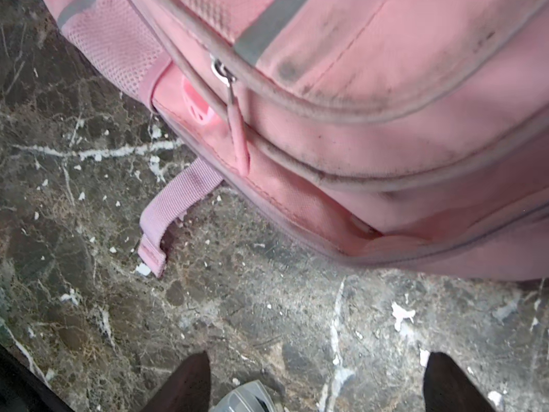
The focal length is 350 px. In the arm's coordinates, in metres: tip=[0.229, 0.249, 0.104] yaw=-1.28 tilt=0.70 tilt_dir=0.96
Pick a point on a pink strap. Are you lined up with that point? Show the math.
Pink strap: at (166, 222)
Where the gripper would land, going straight down: (393, 291)
Gap right in the image ≈ -0.136 m
Gap up in the image ≈ 0.029 m
Image right, in the arm's axes = (cos(yaw), sin(yaw)) = (cos(-1.28), sin(-1.28)) = (0.287, -0.958)
Image up, in the arm's axes = (-sin(yaw), cos(yaw)) = (0.958, 0.287)
Move = gap right · image right + gap up · image up = -0.136 · (0.287, -0.958) + 0.029 · (0.958, 0.287) = (-0.011, 0.139) m
New position = tip + move = (0.229, 0.249) + (-0.011, 0.139) = (0.218, 0.388) m
Distance to move = √((-0.011)² + 0.139²) = 0.139 m
Lined up (within 0.02 m)? 0.139 ≥ 0.02, so no
